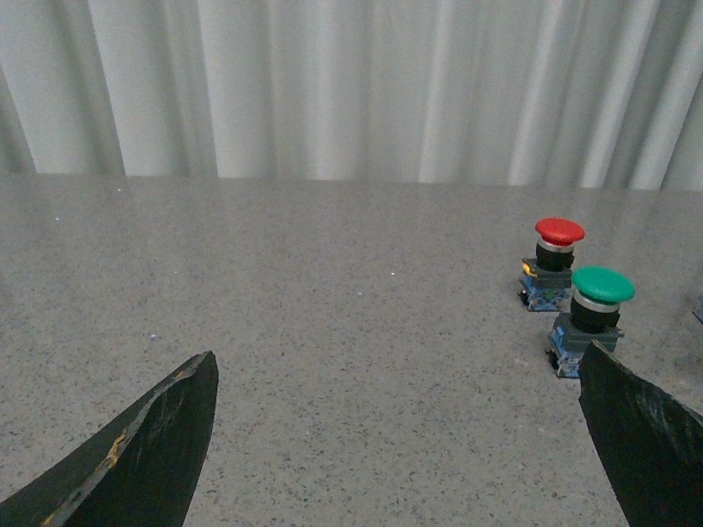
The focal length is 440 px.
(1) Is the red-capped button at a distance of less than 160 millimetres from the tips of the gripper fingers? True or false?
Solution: False
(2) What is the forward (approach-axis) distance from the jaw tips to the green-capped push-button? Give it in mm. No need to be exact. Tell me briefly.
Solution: Still 162 millimetres.
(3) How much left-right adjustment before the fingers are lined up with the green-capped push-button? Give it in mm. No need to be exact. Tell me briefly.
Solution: Looks like 154 millimetres right.
